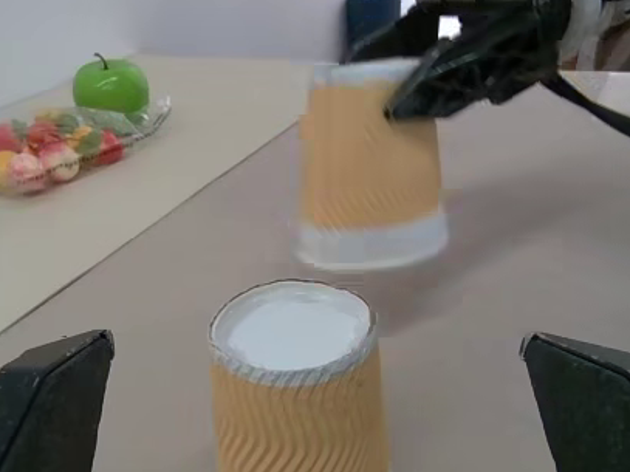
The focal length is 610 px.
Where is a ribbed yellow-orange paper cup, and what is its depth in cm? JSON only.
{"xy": [304, 468], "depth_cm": 19.3}
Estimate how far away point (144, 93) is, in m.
0.63
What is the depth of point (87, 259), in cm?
42.5
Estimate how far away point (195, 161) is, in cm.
55.7
